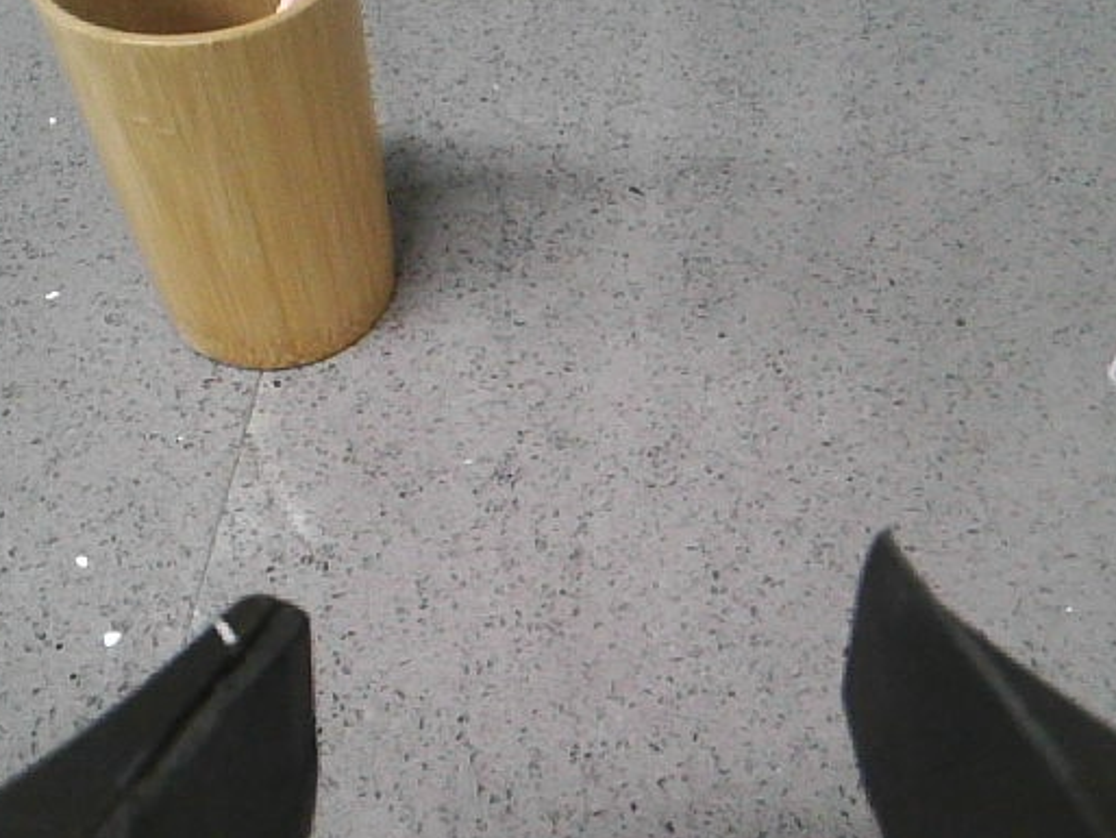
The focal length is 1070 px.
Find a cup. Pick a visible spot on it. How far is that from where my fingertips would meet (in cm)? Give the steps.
Where the fingertips would meet: at (579, 665), depth ≈ 11.7 cm
Cup: at (227, 112), depth ≈ 26.9 cm
Forward = object depth − fingertip depth = 26.9 − 11.7 = 15.2 cm
Right of the fingertips ≈ -8.4 cm
Down from the fingertips ≈ -9.7 cm
Total distance = √(forward² + right² + down²) = √(15.2² + (-8.4)² + (-9.7)²) = 19.9 cm
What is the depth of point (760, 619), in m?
0.309
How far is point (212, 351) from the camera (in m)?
0.354
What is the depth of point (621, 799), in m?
0.280
